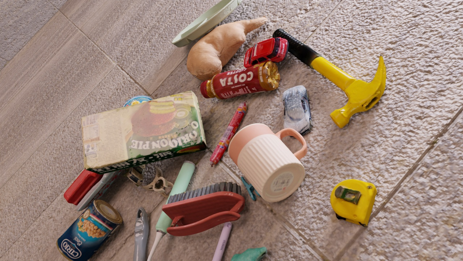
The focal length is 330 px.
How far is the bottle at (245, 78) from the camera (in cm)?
69.9
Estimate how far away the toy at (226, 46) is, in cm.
79.9
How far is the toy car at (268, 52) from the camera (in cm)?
69.2
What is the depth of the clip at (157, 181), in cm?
68.2
